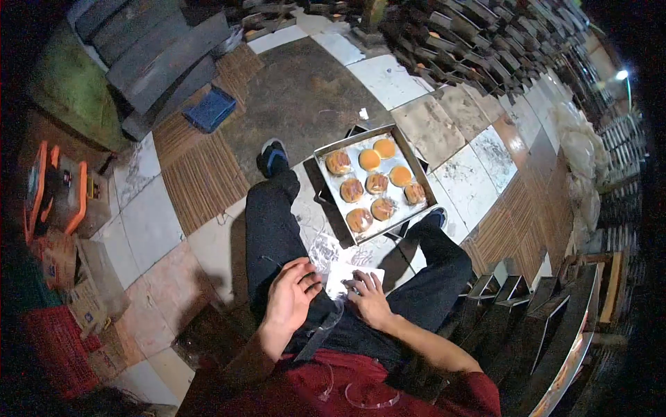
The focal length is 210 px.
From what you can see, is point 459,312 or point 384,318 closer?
point 384,318

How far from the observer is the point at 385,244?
2.948 ft

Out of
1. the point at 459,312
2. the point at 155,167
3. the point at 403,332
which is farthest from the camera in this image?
the point at 155,167

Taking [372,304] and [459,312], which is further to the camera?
[459,312]

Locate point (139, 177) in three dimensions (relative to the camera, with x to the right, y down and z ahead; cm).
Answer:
(-104.3, -17.3, 81.1)

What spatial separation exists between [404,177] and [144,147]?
4.627 feet

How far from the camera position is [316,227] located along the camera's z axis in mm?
898

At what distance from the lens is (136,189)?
799 mm

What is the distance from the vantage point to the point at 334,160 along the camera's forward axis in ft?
2.762

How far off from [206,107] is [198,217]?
1.956ft

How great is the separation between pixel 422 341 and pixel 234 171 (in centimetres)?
94.6

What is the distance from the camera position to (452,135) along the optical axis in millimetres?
1057

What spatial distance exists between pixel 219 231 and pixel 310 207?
1.364ft

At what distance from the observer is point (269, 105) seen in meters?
0.976

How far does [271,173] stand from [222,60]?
0.896 meters

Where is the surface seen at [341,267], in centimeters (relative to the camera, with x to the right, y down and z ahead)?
(3.2, 15.0, 53.8)

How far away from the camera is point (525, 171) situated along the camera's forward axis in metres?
1.107

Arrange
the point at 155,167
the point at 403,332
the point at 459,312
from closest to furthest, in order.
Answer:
the point at 403,332, the point at 459,312, the point at 155,167

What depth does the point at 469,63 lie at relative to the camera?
89.0 cm

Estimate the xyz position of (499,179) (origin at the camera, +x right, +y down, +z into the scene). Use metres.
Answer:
(1.113, -0.193, 1.047)

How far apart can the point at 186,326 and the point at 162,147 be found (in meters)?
0.929

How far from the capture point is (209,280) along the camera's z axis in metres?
0.770
